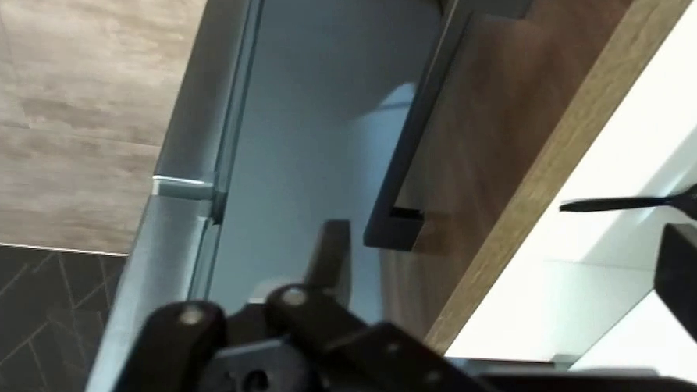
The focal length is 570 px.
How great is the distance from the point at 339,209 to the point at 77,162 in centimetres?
104.3

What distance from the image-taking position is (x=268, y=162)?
0.556 metres

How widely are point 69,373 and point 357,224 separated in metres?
1.856

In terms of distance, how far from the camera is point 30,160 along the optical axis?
4.481 feet

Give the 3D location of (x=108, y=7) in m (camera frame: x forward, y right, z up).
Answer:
(1.068, -0.431, 0.342)

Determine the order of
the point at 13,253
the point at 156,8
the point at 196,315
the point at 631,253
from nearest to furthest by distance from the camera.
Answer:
the point at 196,315, the point at 631,253, the point at 156,8, the point at 13,253

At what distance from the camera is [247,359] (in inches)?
4.52

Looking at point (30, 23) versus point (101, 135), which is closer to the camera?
point (30, 23)

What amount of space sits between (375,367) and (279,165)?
0.477 meters

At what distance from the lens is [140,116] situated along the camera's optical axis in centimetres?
126.6

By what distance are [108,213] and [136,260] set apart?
1.138 metres

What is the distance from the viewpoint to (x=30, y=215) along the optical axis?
4.977 ft

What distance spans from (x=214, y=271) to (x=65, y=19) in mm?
837

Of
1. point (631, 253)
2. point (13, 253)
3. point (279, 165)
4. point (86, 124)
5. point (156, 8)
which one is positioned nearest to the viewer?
point (631, 253)

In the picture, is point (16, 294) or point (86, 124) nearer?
point (86, 124)

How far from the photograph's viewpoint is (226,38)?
0.667 meters

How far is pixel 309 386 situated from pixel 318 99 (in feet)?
1.740

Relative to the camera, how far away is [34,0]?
106.0cm

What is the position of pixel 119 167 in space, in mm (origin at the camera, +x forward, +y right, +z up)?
(1383, -530, 68)

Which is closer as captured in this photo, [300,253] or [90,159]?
[300,253]

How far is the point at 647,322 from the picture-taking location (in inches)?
11.83

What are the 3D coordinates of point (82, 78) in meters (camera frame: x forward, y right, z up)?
(1.191, -0.531, 0.237)

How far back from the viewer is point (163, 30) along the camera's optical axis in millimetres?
1103
